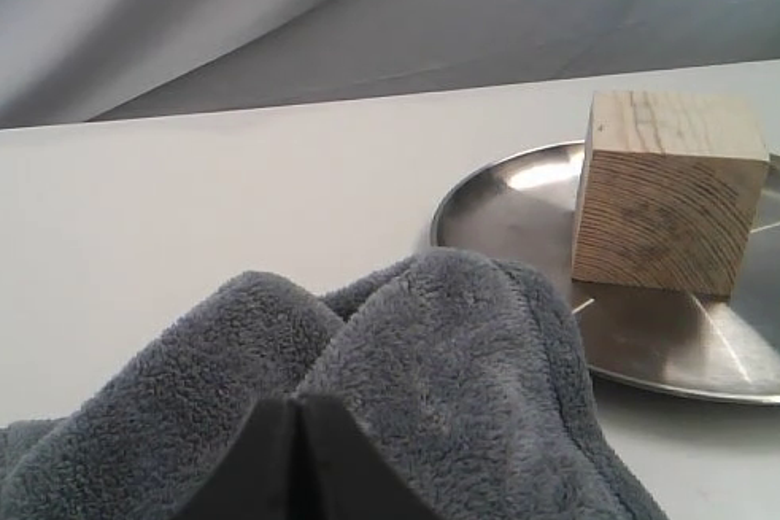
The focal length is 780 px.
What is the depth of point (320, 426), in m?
0.10
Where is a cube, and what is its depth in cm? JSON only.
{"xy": [663, 191], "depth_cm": 38.8}
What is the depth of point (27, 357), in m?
0.43
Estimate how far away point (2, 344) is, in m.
0.44
